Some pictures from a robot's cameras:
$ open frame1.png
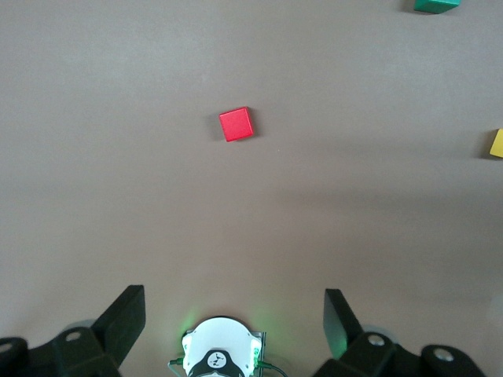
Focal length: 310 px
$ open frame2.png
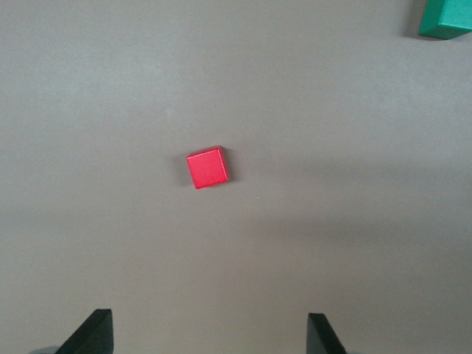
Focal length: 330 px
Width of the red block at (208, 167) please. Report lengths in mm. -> Approximately 51 mm.
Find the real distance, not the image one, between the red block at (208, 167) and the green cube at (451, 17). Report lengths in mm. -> Best guess: 372 mm.
